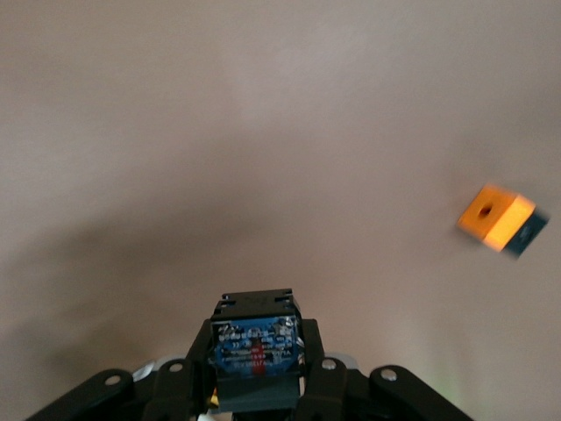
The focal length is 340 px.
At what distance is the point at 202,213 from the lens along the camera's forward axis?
523mm

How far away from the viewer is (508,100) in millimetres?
488

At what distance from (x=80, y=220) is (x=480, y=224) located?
0.605 meters

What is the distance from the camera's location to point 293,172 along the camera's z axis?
509mm

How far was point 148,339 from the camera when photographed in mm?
588

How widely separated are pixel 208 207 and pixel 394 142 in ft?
0.969

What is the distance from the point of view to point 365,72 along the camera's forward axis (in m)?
0.469

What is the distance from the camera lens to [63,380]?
0.606 m

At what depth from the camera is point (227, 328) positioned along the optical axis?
0.451 ft

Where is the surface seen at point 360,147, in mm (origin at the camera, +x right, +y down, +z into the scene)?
(115, -95, 501)

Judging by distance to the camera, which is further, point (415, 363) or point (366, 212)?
point (415, 363)

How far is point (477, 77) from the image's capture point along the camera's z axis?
0.476 meters

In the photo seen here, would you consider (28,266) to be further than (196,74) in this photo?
Yes

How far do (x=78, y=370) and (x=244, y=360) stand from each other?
624 mm

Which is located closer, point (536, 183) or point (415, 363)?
point (536, 183)

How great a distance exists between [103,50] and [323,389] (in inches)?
19.91

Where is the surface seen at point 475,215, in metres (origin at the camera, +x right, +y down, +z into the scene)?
(0.295, 0.005, 0.515)

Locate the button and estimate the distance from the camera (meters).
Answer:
(256,343), 0.138 meters
